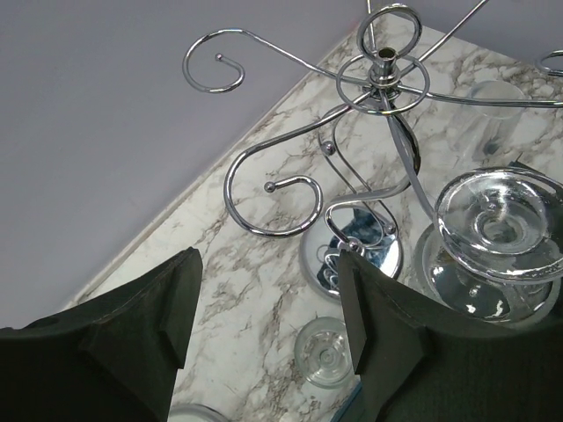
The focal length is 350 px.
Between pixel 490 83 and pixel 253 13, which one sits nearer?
pixel 490 83

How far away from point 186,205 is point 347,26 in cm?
49.4

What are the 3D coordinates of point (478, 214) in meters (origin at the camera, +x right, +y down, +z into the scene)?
(0.087, 0.000, 0.153)

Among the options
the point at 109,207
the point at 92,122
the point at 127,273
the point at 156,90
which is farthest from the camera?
the point at 127,273

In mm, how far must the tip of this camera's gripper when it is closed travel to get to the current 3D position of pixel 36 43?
332

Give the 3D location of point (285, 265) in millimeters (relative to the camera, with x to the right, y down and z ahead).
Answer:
(2, 73, 506)

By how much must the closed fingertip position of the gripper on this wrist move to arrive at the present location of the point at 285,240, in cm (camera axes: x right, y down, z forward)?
(0.8, 1.9, 37.4)

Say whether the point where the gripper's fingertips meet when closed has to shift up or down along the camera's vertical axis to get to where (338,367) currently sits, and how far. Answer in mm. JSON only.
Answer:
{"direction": "down", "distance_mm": 176}

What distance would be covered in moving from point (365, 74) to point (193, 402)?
2.026 feet

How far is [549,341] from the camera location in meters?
0.037

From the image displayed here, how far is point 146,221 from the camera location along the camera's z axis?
56.2 cm

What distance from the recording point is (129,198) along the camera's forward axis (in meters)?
0.512

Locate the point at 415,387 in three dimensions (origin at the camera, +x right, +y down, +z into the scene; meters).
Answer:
(0.025, 0.033, 0.066)

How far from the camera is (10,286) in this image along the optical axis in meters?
0.437

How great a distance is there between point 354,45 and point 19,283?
2.295 ft

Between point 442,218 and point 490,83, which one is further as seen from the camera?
point 490,83

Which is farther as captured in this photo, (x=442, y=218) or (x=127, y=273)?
(x=127, y=273)

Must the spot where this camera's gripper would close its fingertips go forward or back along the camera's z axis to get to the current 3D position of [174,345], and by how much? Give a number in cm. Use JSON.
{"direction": "back", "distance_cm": 3.6}

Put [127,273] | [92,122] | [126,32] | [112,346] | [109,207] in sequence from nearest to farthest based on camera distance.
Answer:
[112,346]
[126,32]
[92,122]
[109,207]
[127,273]

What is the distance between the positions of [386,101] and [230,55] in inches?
14.68

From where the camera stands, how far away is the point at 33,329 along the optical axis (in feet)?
0.217

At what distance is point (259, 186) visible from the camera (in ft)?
1.875

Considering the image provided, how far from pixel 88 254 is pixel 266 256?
264 mm

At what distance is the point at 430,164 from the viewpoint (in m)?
0.553

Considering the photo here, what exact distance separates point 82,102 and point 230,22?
0.749ft

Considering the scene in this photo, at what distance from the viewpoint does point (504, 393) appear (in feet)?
0.146

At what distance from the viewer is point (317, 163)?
1.896 ft
